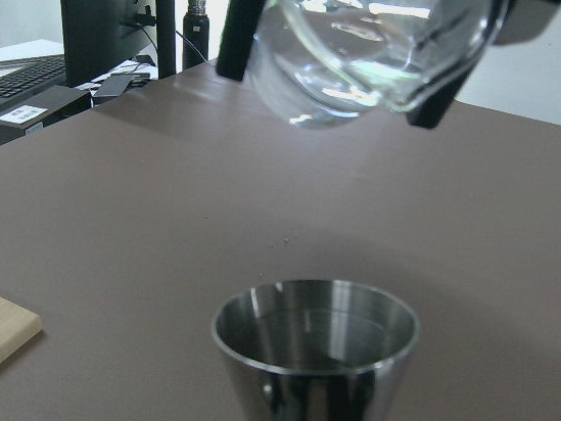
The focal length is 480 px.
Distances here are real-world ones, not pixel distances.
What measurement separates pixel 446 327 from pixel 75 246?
0.40 meters

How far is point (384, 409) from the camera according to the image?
120 millimetres

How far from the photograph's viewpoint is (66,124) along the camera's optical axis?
2.538ft

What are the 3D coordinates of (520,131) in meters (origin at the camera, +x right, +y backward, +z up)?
(0.515, -1.031, 0.170)

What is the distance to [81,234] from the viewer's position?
20.96 inches

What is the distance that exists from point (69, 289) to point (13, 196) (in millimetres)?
197

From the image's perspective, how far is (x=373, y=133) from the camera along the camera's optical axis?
913 mm

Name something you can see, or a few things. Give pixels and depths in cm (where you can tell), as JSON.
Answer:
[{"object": "clear glass cup", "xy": [375, 46]}, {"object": "steel cone-shaped jigger", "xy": [314, 355], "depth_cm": 14.2}]

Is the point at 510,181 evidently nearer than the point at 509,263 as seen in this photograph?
No

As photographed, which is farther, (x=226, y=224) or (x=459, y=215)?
(x=459, y=215)

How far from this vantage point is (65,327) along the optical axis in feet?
1.37

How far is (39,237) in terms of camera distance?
517mm

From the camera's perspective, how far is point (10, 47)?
1.39 meters

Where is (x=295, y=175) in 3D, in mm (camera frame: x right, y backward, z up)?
(23, -726, 54)

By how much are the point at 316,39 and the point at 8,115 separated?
81.7cm

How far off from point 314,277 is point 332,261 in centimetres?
3.1

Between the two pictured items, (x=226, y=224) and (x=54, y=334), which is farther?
(x=226, y=224)

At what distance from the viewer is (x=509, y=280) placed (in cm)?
56.3
